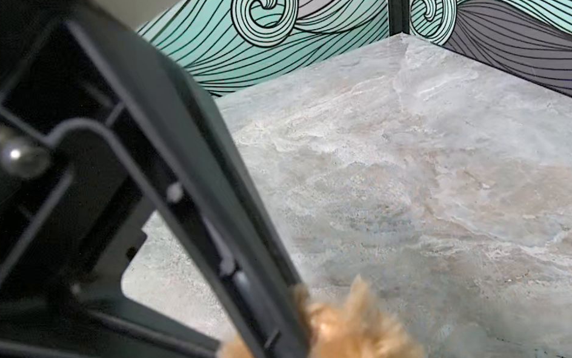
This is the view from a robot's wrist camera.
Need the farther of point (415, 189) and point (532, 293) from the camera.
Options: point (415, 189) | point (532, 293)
point (415, 189)
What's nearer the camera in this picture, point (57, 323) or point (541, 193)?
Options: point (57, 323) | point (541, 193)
point (57, 323)
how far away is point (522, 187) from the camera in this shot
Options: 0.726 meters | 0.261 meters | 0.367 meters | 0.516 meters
0.367 meters
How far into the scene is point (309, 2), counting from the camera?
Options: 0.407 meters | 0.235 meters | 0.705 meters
0.705 meters
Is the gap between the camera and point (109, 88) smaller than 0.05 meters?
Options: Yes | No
No
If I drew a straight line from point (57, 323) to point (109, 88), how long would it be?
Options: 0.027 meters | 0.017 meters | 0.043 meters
0.043 meters
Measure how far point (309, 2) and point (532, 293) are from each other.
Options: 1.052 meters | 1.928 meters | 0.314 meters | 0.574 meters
0.574 meters
